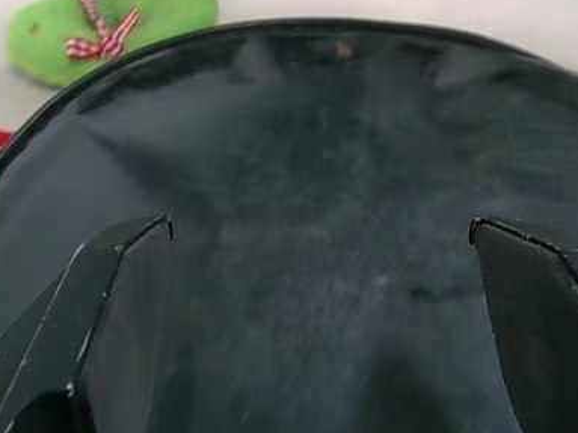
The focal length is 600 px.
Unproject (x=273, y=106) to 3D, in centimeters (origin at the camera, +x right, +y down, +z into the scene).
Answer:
(-0.5, -3.5, 19.1)

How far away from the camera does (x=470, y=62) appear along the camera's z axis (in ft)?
0.645

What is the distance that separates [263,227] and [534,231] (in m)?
0.080

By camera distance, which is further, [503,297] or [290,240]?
[290,240]

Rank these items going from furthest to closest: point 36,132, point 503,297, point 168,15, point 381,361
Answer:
point 168,15, point 36,132, point 381,361, point 503,297

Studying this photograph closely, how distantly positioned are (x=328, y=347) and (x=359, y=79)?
0.102 metres

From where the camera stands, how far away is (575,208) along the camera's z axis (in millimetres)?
157

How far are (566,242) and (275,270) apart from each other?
0.076 m

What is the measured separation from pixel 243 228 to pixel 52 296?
0.087m

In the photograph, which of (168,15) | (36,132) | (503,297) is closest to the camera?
(503,297)

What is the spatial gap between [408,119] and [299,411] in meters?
0.101

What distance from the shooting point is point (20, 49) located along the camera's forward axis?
0.223m

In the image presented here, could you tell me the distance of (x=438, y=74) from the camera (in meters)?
0.196

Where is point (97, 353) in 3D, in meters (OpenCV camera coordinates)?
(-0.021, 0.015, 0.064)

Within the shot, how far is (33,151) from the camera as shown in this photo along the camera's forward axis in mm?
169

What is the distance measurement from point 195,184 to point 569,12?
0.164 m

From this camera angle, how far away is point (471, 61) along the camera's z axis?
19.7 centimetres

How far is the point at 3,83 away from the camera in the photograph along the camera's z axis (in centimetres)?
21.6

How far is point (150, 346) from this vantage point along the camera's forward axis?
91 mm

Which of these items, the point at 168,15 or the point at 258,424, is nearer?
the point at 258,424

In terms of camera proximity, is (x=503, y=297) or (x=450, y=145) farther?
(x=450, y=145)

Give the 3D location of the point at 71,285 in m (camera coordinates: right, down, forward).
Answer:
(-0.026, 0.008, 0.072)

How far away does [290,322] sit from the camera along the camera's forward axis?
0.135 m
